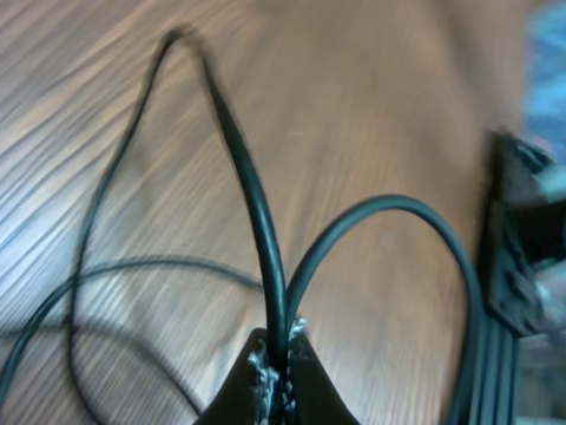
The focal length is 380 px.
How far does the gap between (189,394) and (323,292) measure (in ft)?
0.37

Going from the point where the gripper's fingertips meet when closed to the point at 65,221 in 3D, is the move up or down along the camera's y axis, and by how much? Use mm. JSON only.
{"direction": "up", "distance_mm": 29}

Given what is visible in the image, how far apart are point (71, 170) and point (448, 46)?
0.47 meters

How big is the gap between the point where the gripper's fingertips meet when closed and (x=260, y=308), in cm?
15.7

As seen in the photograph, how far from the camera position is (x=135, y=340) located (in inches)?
8.05

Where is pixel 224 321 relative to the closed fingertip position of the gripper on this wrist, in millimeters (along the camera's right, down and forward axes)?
(-35, 33, 138)

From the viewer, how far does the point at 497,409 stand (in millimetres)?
314

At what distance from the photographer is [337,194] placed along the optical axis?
313 millimetres

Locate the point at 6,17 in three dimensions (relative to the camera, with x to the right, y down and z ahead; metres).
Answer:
(-0.156, -0.110, 0.216)

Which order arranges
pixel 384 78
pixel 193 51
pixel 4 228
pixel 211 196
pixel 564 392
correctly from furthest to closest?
pixel 564 392 > pixel 384 78 > pixel 193 51 > pixel 211 196 > pixel 4 228

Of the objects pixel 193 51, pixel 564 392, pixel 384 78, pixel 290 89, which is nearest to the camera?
pixel 193 51

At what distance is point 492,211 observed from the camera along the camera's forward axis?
411 mm

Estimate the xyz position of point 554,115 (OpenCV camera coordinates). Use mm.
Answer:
(630, -225, 876)

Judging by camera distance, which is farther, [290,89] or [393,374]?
[290,89]

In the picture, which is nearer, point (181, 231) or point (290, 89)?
point (181, 231)

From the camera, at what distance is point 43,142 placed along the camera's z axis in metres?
0.21

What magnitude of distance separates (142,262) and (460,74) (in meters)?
0.45

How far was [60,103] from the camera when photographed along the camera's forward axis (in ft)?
0.72

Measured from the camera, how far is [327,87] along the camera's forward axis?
34.2cm

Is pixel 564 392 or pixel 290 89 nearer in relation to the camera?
pixel 290 89

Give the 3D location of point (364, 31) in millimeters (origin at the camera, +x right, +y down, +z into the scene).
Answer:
(85, -189, 398)

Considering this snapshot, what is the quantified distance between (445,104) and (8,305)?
0.45 m

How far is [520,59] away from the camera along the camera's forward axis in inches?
23.92

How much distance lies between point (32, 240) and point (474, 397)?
331 millimetres

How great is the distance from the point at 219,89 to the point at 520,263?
12.63 inches

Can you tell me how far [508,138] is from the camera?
46.3 cm

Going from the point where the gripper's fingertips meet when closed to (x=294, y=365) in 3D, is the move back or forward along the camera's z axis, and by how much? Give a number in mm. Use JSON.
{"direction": "back", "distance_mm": 22}
